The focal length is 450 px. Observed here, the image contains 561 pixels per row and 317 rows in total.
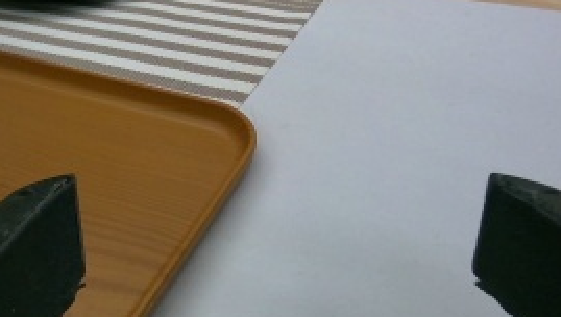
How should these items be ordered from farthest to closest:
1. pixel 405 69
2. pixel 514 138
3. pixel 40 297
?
pixel 405 69, pixel 514 138, pixel 40 297

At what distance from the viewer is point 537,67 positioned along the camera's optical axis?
0.30 meters

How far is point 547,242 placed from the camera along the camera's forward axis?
8.2cm

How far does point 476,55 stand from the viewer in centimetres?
31.2

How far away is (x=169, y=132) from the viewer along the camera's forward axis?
9.09 inches

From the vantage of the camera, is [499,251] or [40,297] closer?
[40,297]

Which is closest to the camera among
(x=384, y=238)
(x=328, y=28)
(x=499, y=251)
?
(x=499, y=251)

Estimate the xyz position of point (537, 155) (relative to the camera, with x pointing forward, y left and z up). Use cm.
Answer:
(23.3, -12.4, 0.1)

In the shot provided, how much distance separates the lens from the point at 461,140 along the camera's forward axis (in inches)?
9.44

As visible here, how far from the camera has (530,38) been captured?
33.3 centimetres

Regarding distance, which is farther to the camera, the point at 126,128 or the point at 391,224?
the point at 126,128

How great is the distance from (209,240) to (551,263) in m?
0.13

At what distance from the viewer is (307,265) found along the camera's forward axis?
0.573ft

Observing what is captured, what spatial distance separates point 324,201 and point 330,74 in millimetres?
113

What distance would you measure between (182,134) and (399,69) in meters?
0.15

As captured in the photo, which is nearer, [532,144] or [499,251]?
[499,251]

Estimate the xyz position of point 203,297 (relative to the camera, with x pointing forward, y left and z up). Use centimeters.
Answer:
(16.1, 2.8, -5.0)

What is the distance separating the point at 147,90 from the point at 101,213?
0.277 ft

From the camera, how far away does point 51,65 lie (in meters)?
0.26

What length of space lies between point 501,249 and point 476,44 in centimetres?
26.5

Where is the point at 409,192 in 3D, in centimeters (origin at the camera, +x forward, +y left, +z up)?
(20.8, -5.7, -1.5)

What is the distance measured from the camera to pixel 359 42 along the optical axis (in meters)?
0.32

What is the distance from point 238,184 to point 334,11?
0.21m
